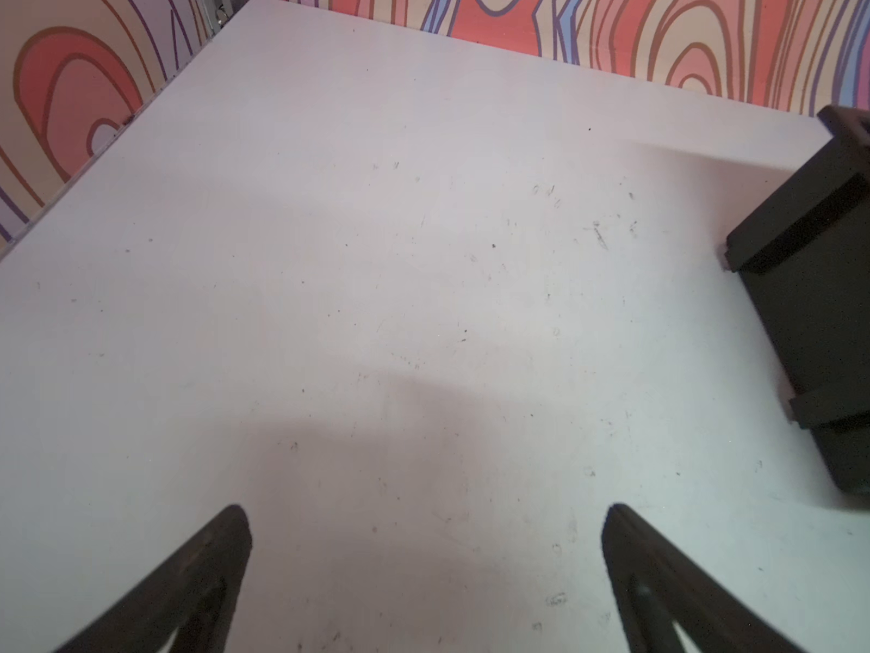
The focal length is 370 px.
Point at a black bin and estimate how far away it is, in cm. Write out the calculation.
Location: (837, 250)
Opposite edges: (834, 107), (834, 482)
Span in the image = 482 - 107 = 375 px
Actual span ≈ 16.9 cm
Distance from the camera = focal length × actual span / span in the image = 370 × 16.9 / 375 = 16.7 cm
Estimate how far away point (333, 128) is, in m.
0.255
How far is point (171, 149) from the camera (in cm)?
22.7
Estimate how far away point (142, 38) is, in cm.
29.7
